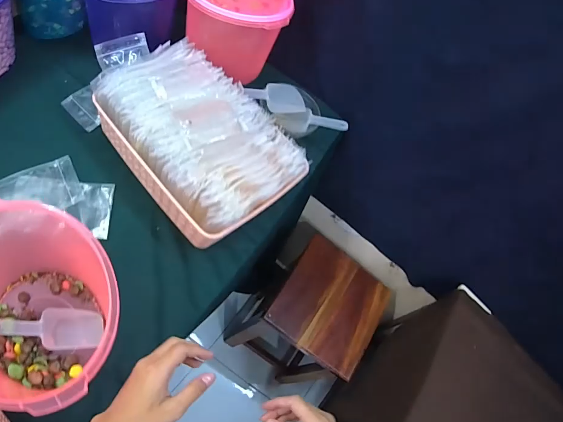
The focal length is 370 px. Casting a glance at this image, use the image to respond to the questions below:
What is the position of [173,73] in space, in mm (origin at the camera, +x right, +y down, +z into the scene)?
(-167, -221, 549)

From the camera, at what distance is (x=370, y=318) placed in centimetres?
96.2

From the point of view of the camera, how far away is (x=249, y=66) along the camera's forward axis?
732 millimetres

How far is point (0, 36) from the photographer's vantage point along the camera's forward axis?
49.2 centimetres

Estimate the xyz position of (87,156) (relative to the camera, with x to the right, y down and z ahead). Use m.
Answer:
(-0.315, -0.088, 0.545)

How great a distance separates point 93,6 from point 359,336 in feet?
3.201

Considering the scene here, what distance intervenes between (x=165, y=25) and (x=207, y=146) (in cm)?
33.4

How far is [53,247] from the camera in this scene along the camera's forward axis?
45.0 centimetres

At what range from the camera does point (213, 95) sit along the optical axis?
1.823 feet

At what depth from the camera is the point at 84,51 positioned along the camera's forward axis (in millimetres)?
642

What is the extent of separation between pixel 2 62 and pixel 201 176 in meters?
0.496

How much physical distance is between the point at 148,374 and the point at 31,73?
644 millimetres

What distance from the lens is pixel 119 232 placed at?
1.698ft

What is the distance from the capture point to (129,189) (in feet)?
1.800

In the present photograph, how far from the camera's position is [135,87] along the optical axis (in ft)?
1.693

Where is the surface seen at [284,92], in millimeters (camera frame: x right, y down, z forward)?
(11, -222, 682)
